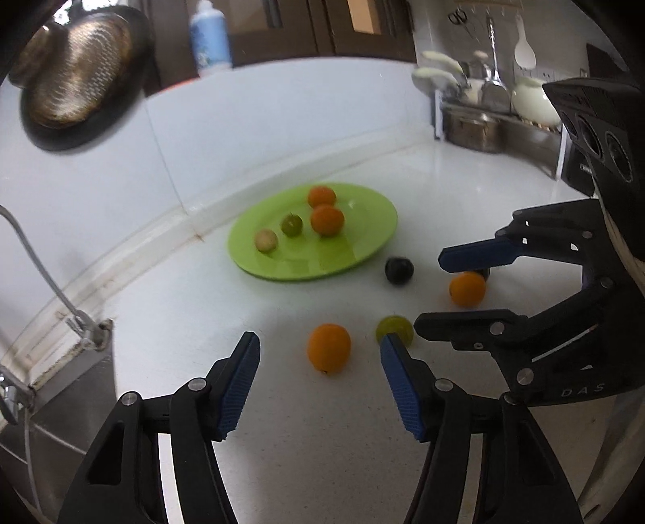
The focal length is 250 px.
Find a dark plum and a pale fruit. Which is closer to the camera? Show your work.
Dark plum: pixel (398, 271), depth: about 21.9 cm
Pale fruit: pixel (266, 241), depth: about 28.4 cm
Comparison: 21.9 < 28.4
Closer: dark plum
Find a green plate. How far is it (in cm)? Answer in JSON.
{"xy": [362, 249], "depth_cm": 25.5}
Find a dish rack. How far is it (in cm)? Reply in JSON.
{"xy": [492, 117], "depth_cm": 43.9}
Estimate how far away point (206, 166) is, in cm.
33.6
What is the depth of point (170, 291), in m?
0.281
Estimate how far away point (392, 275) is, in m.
0.221
